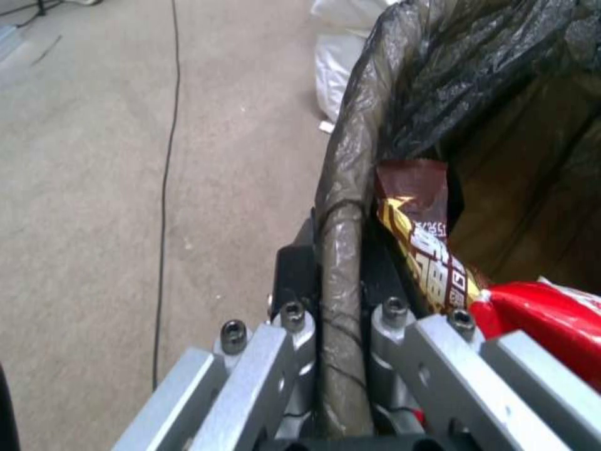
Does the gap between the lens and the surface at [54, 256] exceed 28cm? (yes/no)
Yes

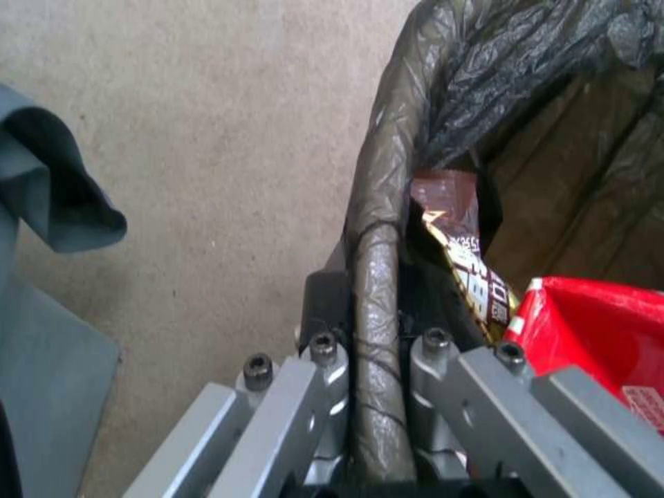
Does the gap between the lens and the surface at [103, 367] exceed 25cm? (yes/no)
Yes

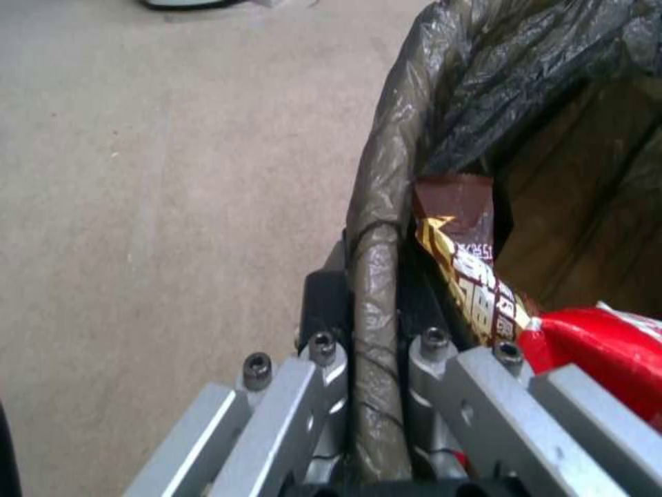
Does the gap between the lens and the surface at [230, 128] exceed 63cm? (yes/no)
Yes

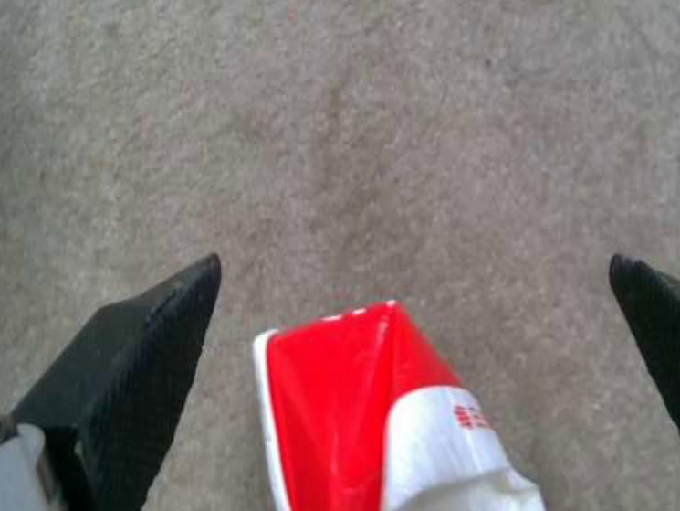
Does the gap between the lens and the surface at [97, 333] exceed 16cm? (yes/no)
No

